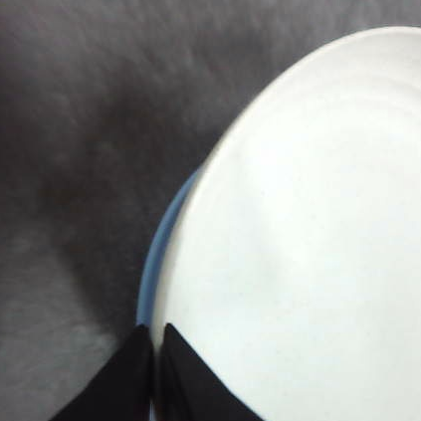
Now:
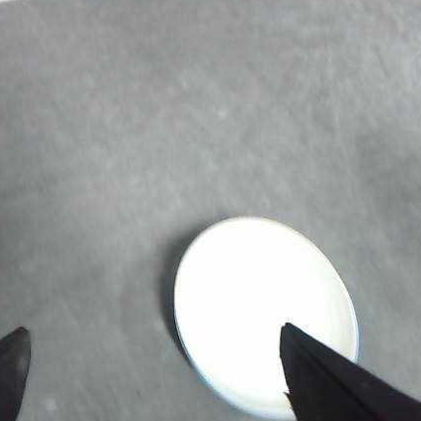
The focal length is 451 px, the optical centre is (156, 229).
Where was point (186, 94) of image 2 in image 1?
out of view
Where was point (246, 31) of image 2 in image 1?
out of view
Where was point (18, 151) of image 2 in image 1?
out of view
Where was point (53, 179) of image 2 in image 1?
out of view
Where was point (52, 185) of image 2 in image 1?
out of view
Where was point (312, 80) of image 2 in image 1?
out of view
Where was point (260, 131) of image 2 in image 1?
out of view
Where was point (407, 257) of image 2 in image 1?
out of view
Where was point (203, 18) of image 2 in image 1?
out of view
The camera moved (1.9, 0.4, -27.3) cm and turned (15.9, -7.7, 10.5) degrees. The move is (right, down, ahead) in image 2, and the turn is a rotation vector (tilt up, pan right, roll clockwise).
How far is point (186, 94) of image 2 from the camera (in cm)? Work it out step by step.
Same point in image 1: out of view, so can't triangulate
Depth ≈ 60.8 cm
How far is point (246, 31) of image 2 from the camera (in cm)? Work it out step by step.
Same point in image 1: out of view, so can't triangulate
Depth ≈ 69.0 cm
